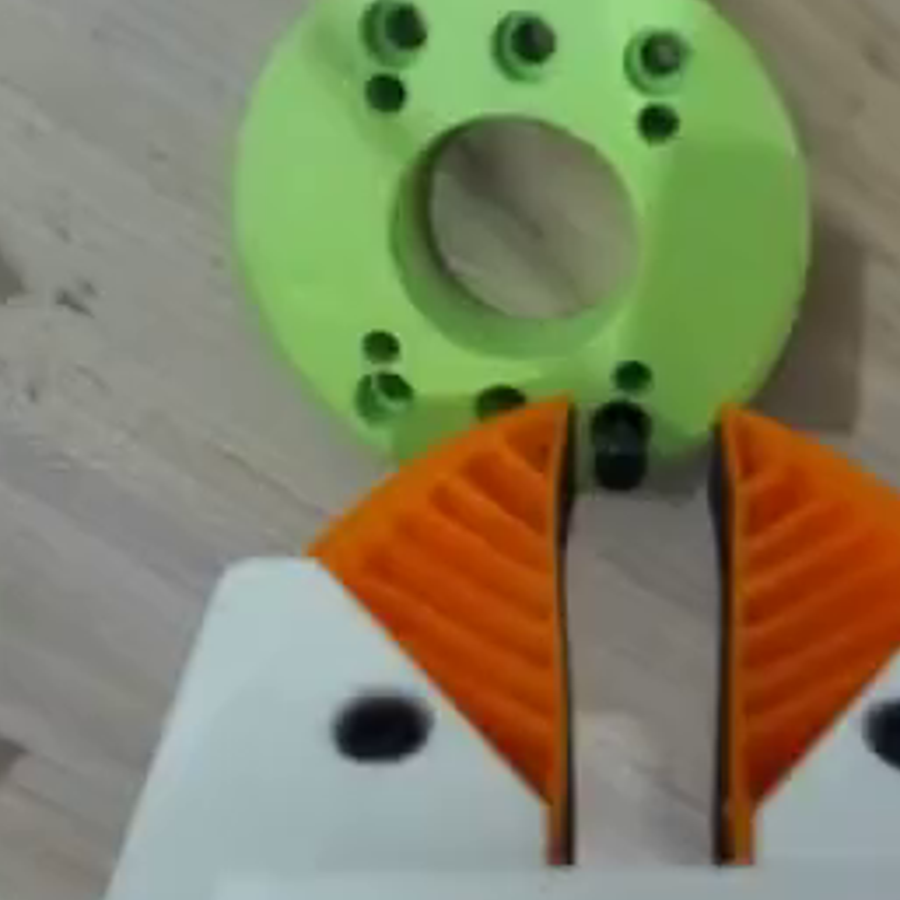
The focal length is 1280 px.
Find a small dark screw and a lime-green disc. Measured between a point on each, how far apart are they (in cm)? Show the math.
Small dark screw: at (621, 446), depth ≈ 20.3 cm
Lime-green disc: at (523, 173), depth ≈ 21.0 cm
Gap across the image ≈ 4.7 cm
Depth gap = 21.0 - 20.3 = 0.7 cm
Straight-line distance = sqrt(gap across the image^2 + depth gap^2) = sqrt(4.7^2 + 0.7^2) = 4.8 cm
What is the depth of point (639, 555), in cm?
23.6
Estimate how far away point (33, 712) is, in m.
0.257
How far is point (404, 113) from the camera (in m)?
0.190
